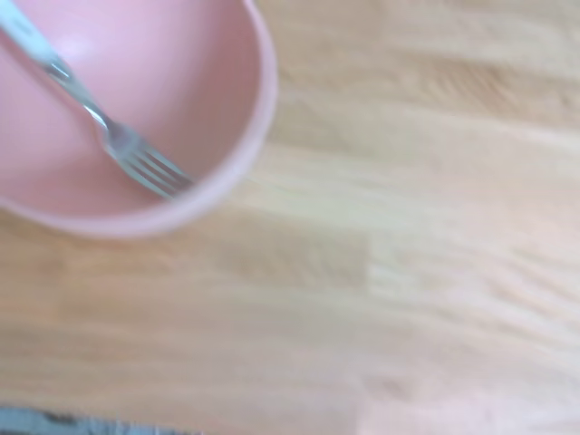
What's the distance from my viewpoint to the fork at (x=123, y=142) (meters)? 0.371 m
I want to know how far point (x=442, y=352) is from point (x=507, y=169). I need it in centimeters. 14.6 cm
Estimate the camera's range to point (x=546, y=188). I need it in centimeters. 40.5 cm
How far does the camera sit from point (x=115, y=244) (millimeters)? 373 mm
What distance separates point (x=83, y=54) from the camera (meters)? 0.385 m
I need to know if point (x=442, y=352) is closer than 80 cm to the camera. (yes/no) yes
